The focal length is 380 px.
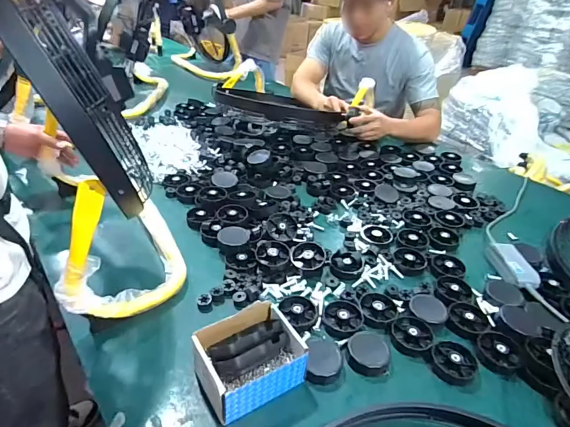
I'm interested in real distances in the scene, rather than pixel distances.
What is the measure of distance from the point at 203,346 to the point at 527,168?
4.632 feet

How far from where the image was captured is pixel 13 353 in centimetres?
63.1

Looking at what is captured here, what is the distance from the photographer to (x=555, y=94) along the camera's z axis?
91.46 inches

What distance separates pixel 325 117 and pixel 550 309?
2.777 feet

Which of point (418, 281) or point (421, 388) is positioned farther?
point (418, 281)

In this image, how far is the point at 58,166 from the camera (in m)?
0.87

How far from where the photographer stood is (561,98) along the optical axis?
7.537 feet

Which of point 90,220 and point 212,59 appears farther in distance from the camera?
point 212,59

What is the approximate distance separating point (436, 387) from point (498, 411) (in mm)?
84

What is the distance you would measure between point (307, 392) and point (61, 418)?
0.54 metres

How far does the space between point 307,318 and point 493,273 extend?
409 millimetres

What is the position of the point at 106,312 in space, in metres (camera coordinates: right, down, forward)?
(-0.274, 0.153, 0.576)

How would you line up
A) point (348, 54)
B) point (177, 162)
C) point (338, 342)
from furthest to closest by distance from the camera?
point (348, 54) → point (177, 162) → point (338, 342)

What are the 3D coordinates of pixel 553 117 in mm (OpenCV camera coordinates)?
(1600, -573, 2236)

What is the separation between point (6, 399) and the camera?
0.63 metres

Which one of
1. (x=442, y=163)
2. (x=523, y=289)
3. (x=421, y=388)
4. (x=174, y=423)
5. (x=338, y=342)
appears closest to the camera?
(x=174, y=423)

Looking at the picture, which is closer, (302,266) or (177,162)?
(302,266)

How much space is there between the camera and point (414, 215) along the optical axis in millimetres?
902

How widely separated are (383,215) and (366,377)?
0.43 m

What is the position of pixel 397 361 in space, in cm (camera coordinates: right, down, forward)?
(17.4, 22.8, 58.1)

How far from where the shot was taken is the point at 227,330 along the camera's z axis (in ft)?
1.77

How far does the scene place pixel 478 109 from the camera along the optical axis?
6.702 feet

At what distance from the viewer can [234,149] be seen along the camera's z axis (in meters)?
1.13
